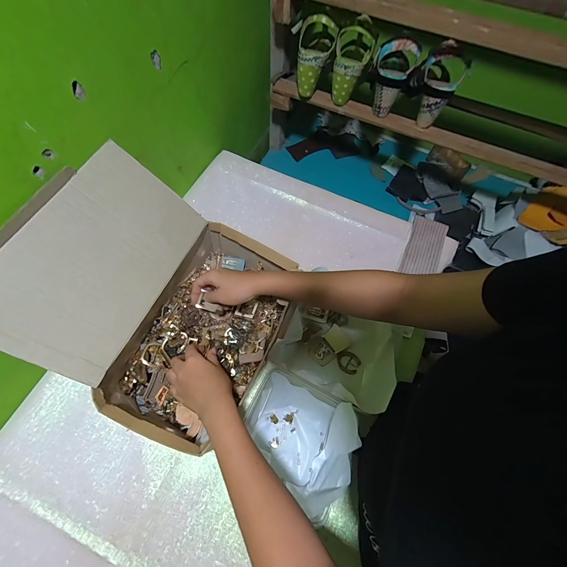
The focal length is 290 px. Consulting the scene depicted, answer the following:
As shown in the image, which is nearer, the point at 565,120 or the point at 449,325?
the point at 449,325

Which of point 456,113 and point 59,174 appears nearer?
point 59,174

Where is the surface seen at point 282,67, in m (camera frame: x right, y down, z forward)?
(-0.004, -0.564, 0.747)

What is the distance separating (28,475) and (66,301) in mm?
293

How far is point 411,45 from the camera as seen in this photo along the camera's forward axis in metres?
0.578

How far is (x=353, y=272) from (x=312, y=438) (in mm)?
291

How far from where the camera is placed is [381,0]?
51.7cm

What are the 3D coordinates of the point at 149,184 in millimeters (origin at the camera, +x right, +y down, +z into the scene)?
(-219, -160, 462)

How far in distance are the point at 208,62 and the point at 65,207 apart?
42.8 cm

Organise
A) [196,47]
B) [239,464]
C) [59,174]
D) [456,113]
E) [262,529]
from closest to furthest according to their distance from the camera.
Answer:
1. [262,529]
2. [239,464]
3. [59,174]
4. [196,47]
5. [456,113]

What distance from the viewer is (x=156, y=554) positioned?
41.4 cm

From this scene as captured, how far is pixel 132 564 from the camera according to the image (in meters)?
0.406

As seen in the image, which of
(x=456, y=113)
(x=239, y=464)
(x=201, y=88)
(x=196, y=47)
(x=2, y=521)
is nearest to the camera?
(x=239, y=464)

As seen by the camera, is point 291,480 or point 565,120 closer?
point 291,480

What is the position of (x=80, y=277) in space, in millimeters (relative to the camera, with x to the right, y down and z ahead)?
(-288, -9, 402)

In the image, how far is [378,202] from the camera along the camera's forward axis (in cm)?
93.4

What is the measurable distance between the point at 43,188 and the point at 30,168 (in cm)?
2.9

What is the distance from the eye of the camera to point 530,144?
0.774 meters

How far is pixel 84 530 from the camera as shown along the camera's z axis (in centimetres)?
41.5

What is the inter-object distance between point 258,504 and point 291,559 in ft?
0.173

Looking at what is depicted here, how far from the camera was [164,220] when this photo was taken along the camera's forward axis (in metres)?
0.476

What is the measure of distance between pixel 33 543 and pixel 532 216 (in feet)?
4.057

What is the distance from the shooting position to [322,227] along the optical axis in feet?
2.201
